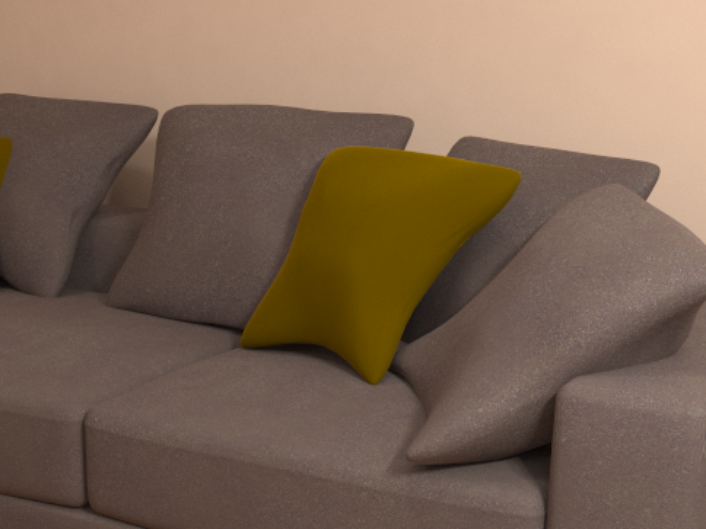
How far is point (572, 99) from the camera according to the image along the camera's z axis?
3.62 meters

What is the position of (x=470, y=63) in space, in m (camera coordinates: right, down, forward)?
(0.33, -0.56, 3.73)

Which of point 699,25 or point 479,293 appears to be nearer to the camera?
point 479,293

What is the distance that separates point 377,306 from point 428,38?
119 cm

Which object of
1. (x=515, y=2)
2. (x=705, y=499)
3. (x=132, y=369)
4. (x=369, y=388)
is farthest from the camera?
(x=515, y=2)

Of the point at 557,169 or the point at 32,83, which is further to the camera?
the point at 32,83

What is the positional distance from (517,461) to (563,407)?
10.1 inches

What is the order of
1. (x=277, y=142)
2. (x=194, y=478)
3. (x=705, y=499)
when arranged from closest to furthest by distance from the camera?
(x=705, y=499), (x=194, y=478), (x=277, y=142)

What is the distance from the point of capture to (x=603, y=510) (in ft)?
7.26

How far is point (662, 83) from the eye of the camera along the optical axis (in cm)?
350

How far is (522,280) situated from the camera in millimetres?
2473

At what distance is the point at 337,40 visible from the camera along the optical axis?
154 inches

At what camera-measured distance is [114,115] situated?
3879 mm

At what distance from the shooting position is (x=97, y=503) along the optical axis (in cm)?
273

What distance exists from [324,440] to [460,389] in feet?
1.06

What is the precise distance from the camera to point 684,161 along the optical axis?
138 inches

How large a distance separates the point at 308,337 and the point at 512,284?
2.20ft

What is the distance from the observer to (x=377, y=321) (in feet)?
9.32

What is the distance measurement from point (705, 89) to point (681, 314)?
1349 millimetres

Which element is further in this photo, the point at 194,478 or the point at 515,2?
the point at 515,2

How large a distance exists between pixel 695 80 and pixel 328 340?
1.25 metres

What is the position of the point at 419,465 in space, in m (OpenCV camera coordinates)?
(0.12, 0.38, 2.41)

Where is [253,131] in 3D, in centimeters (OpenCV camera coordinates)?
(-27, -35, 346)
